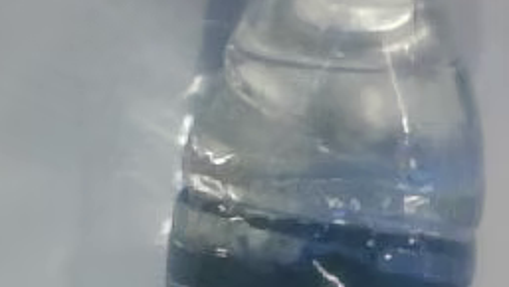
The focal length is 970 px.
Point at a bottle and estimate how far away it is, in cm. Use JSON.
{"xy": [331, 200], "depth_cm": 16.6}
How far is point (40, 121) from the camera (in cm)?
21.3
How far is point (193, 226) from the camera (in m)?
0.178
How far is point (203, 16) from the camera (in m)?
0.205
